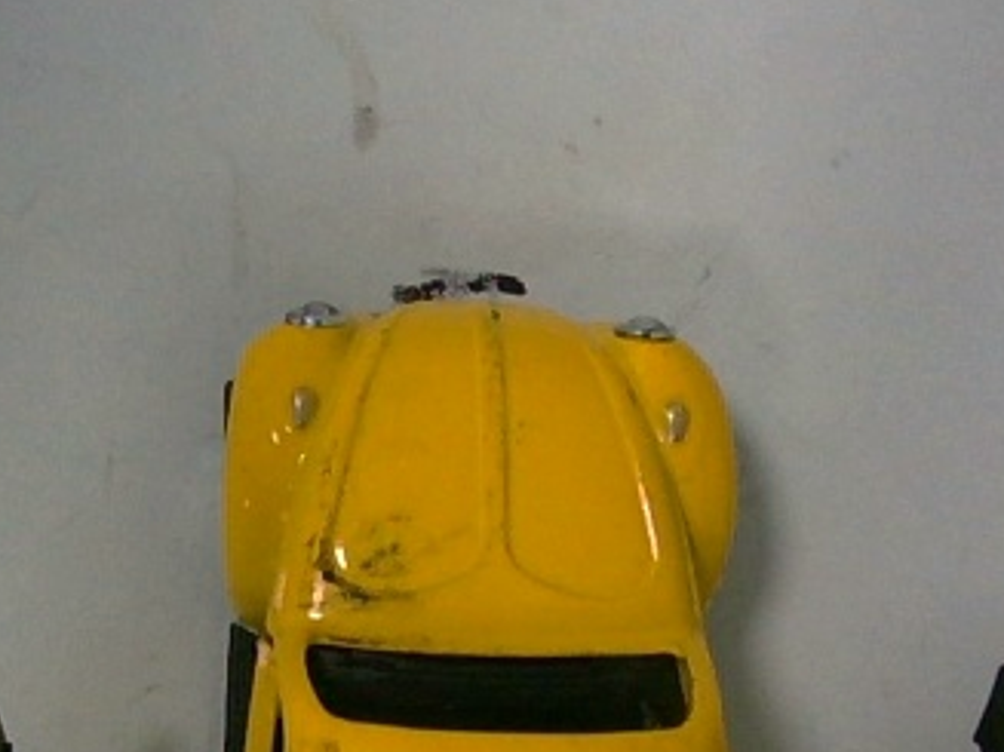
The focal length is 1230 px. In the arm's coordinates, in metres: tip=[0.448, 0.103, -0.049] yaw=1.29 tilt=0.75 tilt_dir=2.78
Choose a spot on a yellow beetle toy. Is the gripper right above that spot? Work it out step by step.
Yellow beetle toy: pixel (483, 609)
Going straight down, the gripper lands at: (440, 712)
Offset right in the picture ≈ 0.003 m
Offset up in the picture ≈ 0.008 m
Picture right, in the arm's axes = (cos(yaw), sin(yaw)) = (cos(1.29), sin(1.29)) = (0.277, 0.961)
Picture up, in the arm's axes = (-sin(yaw), cos(yaw)) = (-0.961, 0.277)
Move = offset right × picture right + offset up × picture up = 0.003 × (0.277, 0.961) + 0.008 × (-0.961, 0.277) = (-0.007, 0.005) m
Goal = tip + move = (0.448, 0.103) + (-0.007, 0.005) = (0.441, 0.108) m
Length of the move = √((-0.007)² + 0.005²) = 0.009 m
Lined up (within 0.02 m)? 0.009 < 0.02, so yes
